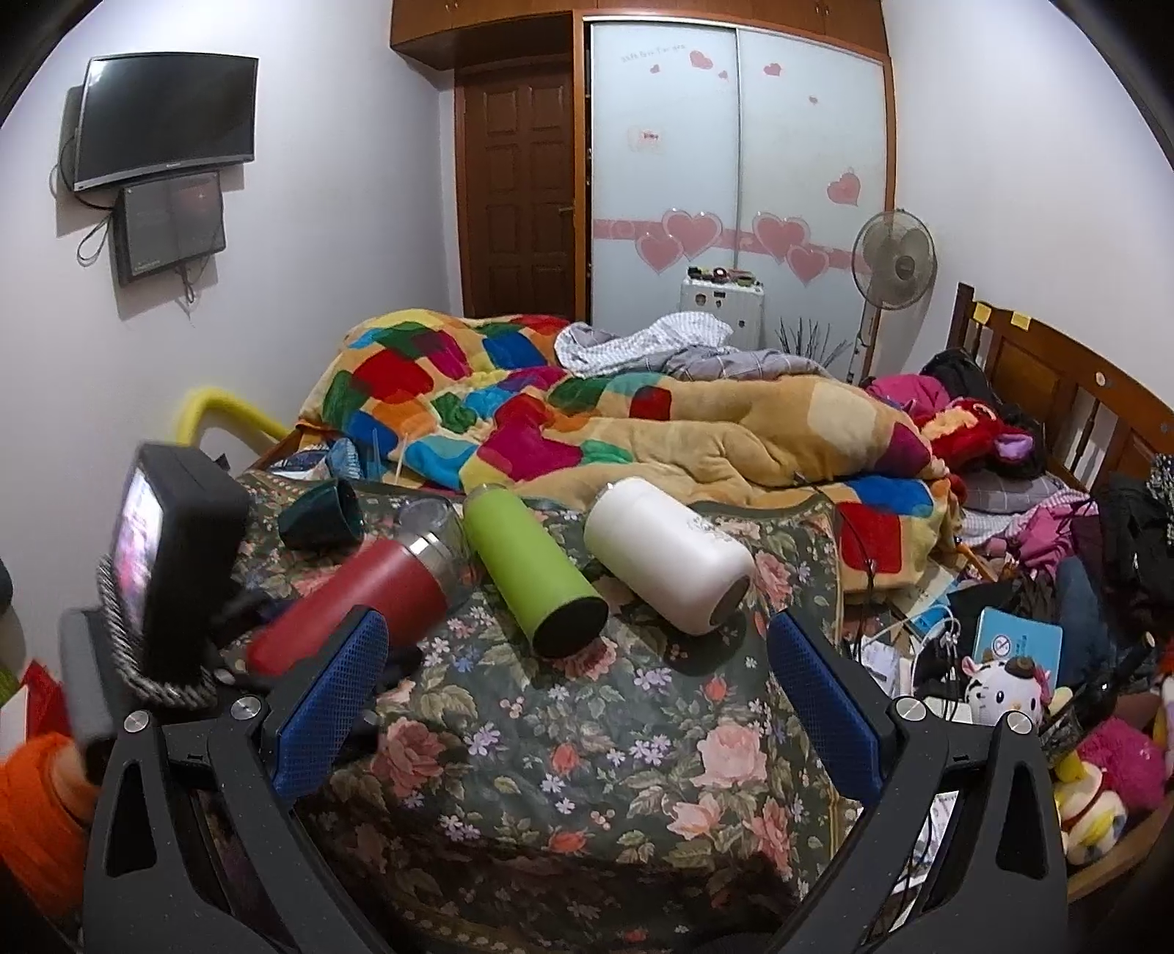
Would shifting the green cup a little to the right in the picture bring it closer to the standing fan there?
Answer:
yes
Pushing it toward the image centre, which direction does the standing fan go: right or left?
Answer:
left
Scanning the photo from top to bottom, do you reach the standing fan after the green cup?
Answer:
no
